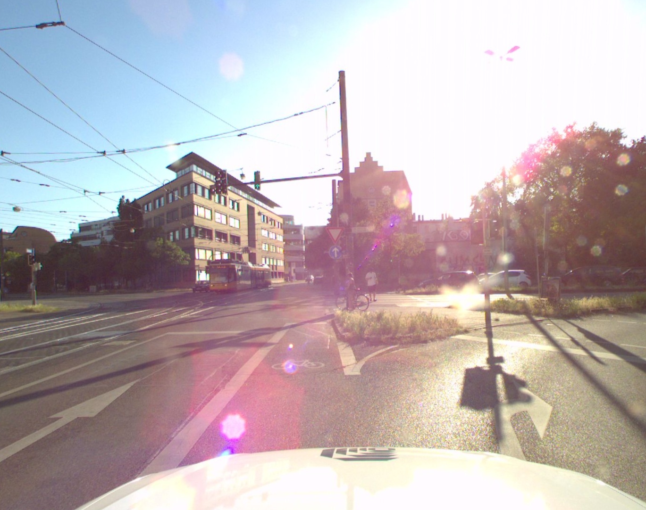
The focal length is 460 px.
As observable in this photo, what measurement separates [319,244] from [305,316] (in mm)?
38276

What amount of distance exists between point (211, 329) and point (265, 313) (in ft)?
18.8

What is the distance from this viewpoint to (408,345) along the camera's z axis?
9.09m

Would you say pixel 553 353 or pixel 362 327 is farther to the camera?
pixel 362 327

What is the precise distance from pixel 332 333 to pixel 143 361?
473cm

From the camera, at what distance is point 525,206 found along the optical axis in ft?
138

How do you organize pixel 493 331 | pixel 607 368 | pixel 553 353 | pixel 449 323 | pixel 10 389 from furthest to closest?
pixel 449 323
pixel 493 331
pixel 553 353
pixel 607 368
pixel 10 389

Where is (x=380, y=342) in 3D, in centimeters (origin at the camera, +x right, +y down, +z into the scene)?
(123, 184, 955)

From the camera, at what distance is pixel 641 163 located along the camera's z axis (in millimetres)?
47252

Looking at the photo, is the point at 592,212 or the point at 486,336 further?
the point at 592,212

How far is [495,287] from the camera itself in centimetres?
2770

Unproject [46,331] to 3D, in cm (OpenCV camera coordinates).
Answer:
(-811, 224, 1399)

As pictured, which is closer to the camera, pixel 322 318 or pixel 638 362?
pixel 638 362

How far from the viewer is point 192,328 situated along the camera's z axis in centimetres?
1325

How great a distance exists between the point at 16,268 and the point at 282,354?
8713cm

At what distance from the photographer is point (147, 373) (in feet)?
23.1

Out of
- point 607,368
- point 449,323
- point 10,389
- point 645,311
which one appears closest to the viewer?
point 10,389

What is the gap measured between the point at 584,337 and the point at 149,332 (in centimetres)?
1093

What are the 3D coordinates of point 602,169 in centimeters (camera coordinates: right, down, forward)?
(3139, -944, 4960)

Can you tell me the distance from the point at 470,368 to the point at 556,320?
309 inches

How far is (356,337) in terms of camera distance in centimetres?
1041

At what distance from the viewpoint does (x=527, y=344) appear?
8850 millimetres

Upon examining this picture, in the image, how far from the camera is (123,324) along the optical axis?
15.4 meters
